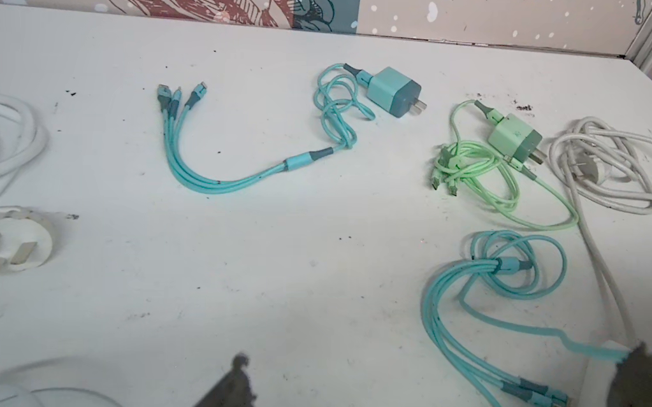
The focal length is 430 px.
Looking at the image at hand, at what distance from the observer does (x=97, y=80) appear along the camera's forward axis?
16.63 inches

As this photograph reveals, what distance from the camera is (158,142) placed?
1.266ft

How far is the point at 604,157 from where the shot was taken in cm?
43.4

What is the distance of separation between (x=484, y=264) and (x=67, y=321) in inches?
10.44

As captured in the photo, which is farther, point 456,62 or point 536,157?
point 456,62

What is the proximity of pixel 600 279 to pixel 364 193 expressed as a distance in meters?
0.220

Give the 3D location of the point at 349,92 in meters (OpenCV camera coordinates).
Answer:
(0.027, -0.115, 0.468)

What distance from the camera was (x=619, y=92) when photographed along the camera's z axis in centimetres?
57.6

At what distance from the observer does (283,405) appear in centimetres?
26.8

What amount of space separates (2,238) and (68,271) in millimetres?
36

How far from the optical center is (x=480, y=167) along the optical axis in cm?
40.0

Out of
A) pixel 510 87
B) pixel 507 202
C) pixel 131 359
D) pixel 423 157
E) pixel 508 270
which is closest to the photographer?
pixel 131 359

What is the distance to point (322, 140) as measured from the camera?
41.5 centimetres

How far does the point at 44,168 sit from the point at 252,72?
189 mm

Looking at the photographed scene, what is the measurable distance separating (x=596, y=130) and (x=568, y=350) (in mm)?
311

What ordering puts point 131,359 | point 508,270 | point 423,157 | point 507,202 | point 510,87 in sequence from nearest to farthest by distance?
point 131,359 → point 508,270 → point 507,202 → point 423,157 → point 510,87

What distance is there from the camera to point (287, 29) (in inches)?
20.95

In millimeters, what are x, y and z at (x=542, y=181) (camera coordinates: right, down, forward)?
(228, -19, 419)

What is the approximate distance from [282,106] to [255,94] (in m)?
0.029

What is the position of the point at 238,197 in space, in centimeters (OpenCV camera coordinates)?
(-6.3, -0.6, 35.8)

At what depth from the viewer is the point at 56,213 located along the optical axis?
33.3cm

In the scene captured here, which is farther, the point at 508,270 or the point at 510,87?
the point at 510,87

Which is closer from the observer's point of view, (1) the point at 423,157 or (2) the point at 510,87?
(1) the point at 423,157
